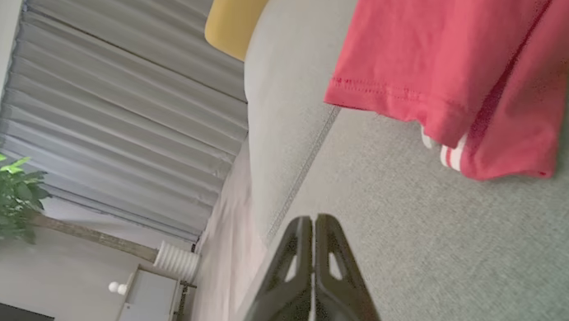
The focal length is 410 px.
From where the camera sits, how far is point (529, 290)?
0.140 m

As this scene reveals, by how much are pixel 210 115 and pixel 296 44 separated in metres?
2.961

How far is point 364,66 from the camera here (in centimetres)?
23.8

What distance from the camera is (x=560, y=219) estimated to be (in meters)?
0.141

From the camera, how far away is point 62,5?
3397mm

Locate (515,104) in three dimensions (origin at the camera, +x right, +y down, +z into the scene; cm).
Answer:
(8.9, -2.2, 15.3)

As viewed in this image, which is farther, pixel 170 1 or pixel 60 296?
pixel 170 1

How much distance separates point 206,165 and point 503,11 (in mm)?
3909

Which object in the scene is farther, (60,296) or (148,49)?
(148,49)

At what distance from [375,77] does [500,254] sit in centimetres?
11.9

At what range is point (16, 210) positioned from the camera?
10.379 feet

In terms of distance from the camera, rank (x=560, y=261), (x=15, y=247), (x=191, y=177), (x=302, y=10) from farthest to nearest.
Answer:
(x=191, y=177)
(x=15, y=247)
(x=302, y=10)
(x=560, y=261)

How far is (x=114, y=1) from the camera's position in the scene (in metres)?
3.401

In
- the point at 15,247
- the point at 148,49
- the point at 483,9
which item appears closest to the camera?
the point at 483,9

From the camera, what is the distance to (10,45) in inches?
134.88

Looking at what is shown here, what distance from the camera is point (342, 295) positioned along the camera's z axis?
0.074m

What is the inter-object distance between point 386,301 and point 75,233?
3658 millimetres

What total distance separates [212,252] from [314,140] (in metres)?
2.709

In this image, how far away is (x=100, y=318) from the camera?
114.50 inches

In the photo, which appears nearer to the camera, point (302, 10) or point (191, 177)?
point (302, 10)

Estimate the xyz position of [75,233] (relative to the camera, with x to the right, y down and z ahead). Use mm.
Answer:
(-1708, 604, 3370)

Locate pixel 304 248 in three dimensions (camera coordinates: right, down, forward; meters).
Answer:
(0.004, 0.019, 0.087)

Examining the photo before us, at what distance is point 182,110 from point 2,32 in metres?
1.477
